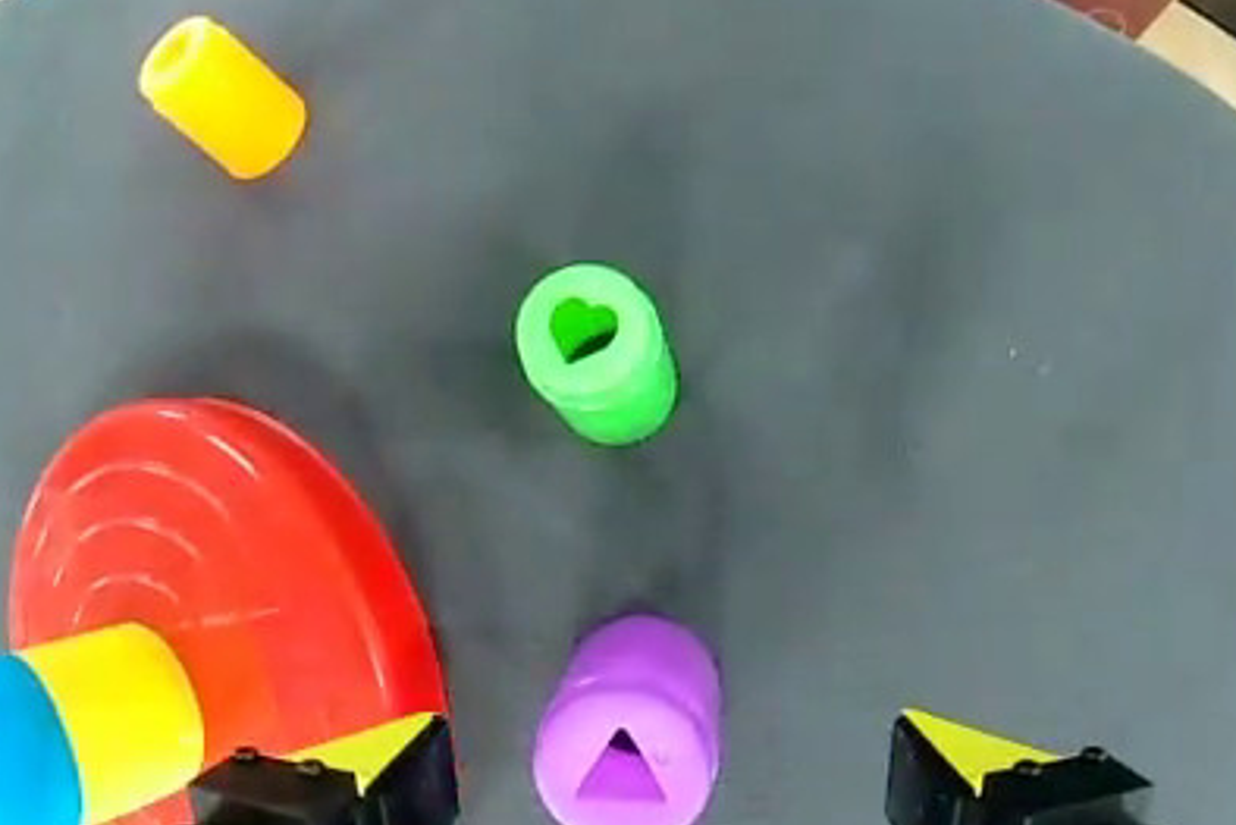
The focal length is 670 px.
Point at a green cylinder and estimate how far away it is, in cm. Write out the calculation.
Location: (588, 324)
Edges: (551, 402), (651, 302)
Apparent span = sqrt((651 - 551)^2 + (402 - 302)^2) = 141 px
Physical span ≈ 2.4 cm
Depth = focal length * physical span / apparent span = 670 * 2.4 / 141 = 11.4 cm
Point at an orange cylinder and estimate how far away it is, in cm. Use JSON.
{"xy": [205, 79], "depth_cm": 11.6}
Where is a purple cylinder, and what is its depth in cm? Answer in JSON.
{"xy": [628, 723], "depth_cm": 10.6}
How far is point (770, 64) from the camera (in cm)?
15.5
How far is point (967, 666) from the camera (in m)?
0.15
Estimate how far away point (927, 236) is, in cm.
15.6
